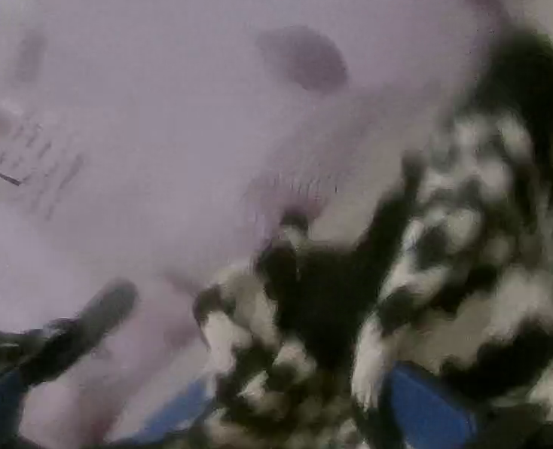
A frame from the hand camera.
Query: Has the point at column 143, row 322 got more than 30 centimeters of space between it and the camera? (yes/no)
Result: yes
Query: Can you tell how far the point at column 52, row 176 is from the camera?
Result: 53.2 centimeters
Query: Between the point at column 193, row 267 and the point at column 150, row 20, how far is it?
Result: 26.8 centimeters
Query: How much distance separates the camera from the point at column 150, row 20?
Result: 44.6 centimeters
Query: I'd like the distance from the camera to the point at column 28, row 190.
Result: 53.0 centimeters
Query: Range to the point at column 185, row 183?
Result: 53.9 centimeters
